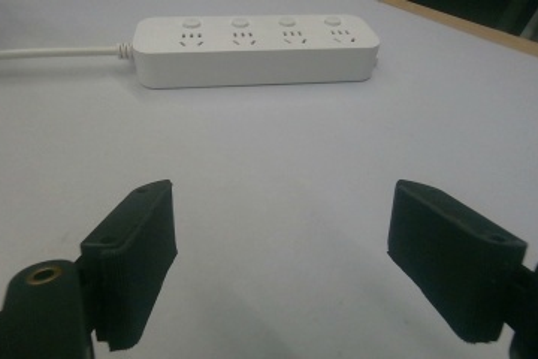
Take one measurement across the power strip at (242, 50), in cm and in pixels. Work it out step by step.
True size: about 19.3 cm
Edges: (133, 53), (377, 47)
Size in the image = sqrt((377 - 133)^2 + (53 - 47)^2) = 244 px
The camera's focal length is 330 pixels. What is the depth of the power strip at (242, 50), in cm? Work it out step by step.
Distance = focal length * true size / size in the image = 330 * 19.3 / 244 = 26.1 cm
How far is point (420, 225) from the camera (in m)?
0.08
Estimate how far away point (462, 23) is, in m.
0.40
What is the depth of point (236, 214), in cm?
18.4
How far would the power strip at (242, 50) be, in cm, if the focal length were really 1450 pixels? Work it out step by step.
Distance = focal length * true size / size in the image = 1450 * 19.3 / 244 = 114.7 cm
